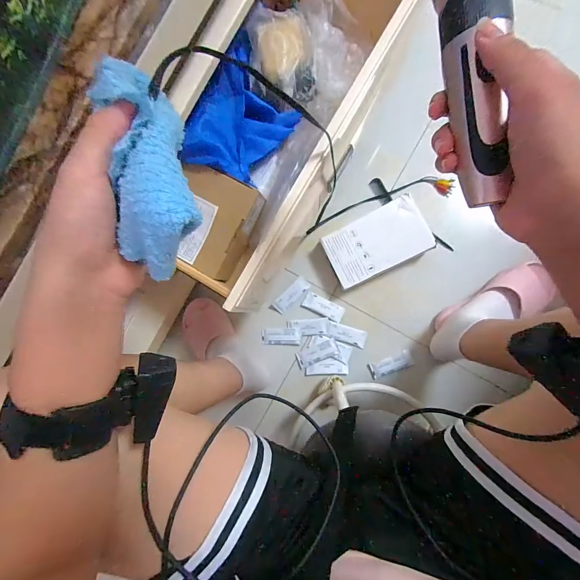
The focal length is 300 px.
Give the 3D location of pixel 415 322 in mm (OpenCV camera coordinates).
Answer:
(268, 69, 635)

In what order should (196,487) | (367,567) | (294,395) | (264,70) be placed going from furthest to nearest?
(294,395), (264,70), (196,487), (367,567)

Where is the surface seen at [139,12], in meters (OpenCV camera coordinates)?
(-0.149, -0.276, 0.294)

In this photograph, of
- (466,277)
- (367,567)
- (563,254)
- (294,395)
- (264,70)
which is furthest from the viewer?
(294,395)

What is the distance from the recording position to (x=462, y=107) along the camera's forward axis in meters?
0.186

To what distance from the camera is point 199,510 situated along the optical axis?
41.0 cm

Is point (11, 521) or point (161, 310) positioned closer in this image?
point (11, 521)

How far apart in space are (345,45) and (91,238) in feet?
1.693

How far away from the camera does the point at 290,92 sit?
0.489 meters

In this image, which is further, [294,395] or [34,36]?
[294,395]

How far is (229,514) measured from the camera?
0.297 m

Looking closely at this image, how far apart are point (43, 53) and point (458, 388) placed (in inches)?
29.51

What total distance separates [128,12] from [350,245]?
471 millimetres

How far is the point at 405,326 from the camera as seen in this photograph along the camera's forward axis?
640 mm

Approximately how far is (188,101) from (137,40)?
0.322ft

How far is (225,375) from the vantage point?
1.657 feet

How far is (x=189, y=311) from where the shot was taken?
665 mm

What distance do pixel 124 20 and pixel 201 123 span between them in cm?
15.9

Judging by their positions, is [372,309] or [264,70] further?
[372,309]

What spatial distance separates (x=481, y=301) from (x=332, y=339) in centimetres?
29.5

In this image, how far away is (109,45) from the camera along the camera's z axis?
0.951ft

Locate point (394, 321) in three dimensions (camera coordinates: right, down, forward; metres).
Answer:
(0.227, 0.068, 0.648)

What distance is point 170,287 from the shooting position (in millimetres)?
643
